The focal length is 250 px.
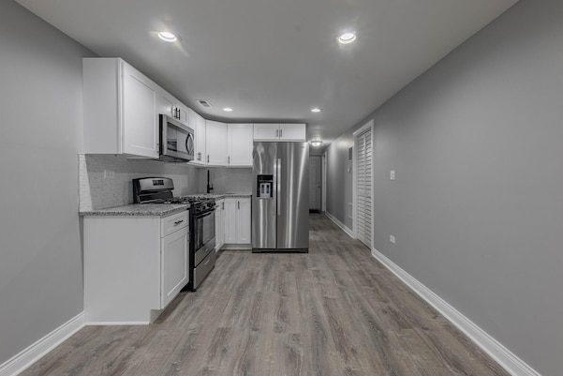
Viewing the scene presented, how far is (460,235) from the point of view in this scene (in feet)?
6.99

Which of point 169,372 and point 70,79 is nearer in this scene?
point 169,372

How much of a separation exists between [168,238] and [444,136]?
2728 millimetres

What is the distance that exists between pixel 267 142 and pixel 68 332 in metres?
3.30

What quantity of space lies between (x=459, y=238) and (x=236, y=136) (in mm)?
3721

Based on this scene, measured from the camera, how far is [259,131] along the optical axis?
4663 millimetres

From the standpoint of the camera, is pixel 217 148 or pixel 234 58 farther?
pixel 217 148

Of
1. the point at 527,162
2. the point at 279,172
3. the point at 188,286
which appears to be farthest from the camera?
the point at 279,172

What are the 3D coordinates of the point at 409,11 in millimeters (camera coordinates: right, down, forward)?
(873, -1199, 1687)

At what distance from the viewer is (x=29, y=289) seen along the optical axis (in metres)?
1.74

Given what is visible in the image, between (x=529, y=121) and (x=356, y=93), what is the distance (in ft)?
6.64

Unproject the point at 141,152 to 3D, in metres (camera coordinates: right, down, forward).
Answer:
(-1.33, -0.34, 2.42)

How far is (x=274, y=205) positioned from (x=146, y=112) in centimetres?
239

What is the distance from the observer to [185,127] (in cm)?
330

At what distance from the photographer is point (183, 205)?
2622mm

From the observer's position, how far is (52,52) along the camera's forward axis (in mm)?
1903

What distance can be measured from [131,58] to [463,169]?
3.16 m

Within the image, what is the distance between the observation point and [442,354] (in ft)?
5.83

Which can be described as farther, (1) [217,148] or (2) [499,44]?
(1) [217,148]

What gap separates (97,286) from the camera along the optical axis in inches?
86.1

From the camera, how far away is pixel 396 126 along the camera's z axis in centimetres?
331

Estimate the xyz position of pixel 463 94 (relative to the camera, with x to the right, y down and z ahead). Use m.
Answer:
(1.53, -0.79, 2.09)

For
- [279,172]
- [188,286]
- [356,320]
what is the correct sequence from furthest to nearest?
[279,172] → [188,286] → [356,320]
